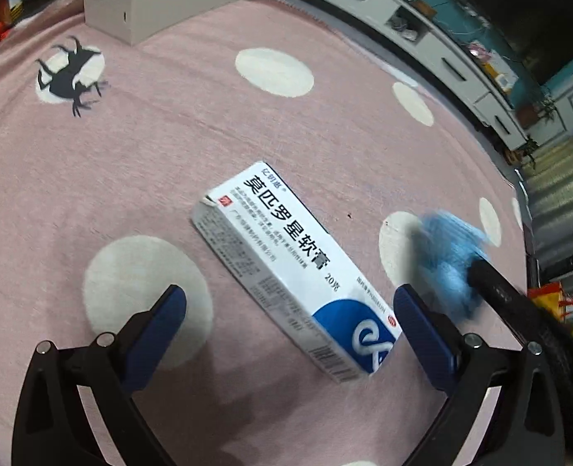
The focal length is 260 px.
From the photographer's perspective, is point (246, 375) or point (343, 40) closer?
point (246, 375)

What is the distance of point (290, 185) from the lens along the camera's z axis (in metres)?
0.161

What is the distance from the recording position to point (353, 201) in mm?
177

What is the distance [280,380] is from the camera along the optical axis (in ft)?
0.407

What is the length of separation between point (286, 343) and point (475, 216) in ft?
0.877

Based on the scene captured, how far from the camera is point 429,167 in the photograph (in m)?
0.232

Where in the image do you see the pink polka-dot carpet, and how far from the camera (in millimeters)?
[174,148], 139 millimeters

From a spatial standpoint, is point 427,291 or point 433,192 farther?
point 433,192

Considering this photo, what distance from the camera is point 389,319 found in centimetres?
13.4

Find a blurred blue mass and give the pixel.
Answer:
(450,256)

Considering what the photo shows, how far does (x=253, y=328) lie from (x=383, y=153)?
17.7 centimetres

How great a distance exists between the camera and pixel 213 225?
12.2cm

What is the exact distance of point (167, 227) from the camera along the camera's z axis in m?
0.126

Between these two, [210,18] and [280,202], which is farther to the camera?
[210,18]

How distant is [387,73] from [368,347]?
12.40 inches

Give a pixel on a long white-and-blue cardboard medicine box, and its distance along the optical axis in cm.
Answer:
(294,268), 12.0 cm

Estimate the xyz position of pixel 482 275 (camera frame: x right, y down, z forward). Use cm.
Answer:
(12.5, 3.0, 12.6)

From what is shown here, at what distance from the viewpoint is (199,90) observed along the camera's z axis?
0.516ft

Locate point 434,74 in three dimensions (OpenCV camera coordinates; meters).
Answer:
(0.988, -1.033, 1.246)

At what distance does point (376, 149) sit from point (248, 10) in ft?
0.734
